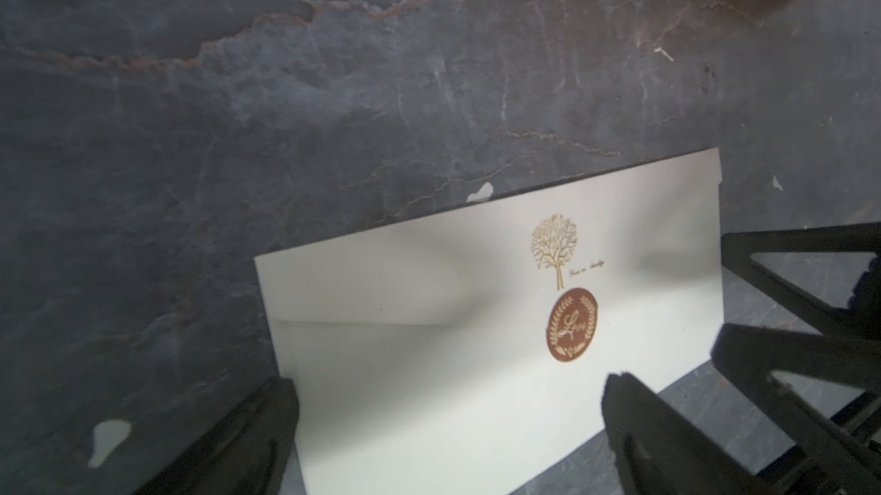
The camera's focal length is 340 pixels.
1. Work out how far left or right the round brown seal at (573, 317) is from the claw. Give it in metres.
0.052m right
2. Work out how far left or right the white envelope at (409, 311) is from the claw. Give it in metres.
0.012m left
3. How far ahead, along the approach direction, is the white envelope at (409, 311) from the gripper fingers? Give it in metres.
0.019m
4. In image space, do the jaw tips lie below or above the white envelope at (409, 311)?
below
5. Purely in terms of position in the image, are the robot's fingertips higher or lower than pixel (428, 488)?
higher
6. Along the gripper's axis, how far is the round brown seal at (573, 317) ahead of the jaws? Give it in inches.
1.6in
